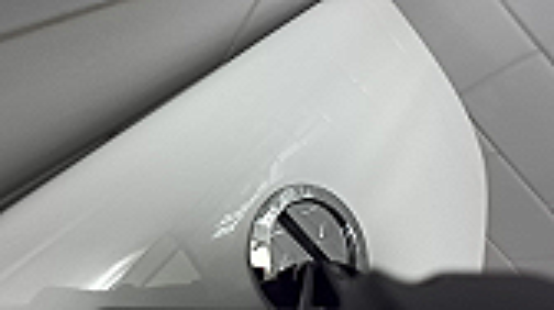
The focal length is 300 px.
> Does pixel (506,110) fall at a range of less than 0.2 metres from the camera?
a: No b: Yes
a
> Find the distance between pixel (492,113) and pixel (506,110). I need it in metres. No need to be exact.
0.01 metres
> How far is pixel (532,199) from me, looking through this camera?
a: 0.08 metres b: 0.20 metres c: 0.32 metres d: 0.12 metres
c
> Looking at this photo, what's the depth of pixel (479,93)?
a: 0.50 metres b: 0.30 metres
b
